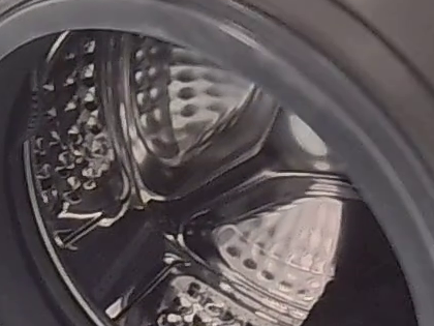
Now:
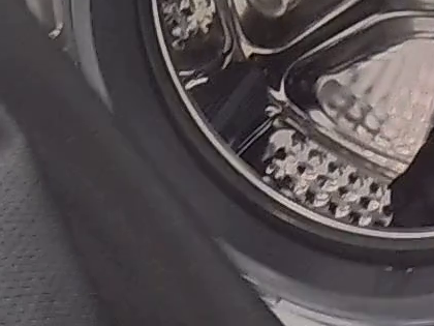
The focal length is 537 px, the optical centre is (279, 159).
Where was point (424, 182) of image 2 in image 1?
out of view
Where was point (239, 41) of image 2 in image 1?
[137, 188]
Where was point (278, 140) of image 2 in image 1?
[176, 288]
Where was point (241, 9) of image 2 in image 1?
[139, 156]
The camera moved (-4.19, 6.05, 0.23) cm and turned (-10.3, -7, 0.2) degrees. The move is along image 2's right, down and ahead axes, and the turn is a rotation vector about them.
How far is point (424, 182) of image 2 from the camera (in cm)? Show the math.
In image 1: out of view, so can't triangulate
Estimated depth ≈ 47.0 cm
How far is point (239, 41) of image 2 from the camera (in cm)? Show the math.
In image 1: (137, 188)
Lens distortion: small
Corrected for the turn = (137, 188) rotated by (10.3, 7, -0.2) degrees = (205, 92)
Disparity in y = 92 − 41 = 51 px
Pixels from centre = 92 − 159 = -67 px
Depth = (focal length × move down − pixels from centre × move ahead) ÷ disparity = (537 × 6.05 − (-67) × 0.23) ÷ 51 = (3248.85 − (-15.41)) ÷ 51 = 3264.26 ÷ 51 = 64.0 cm
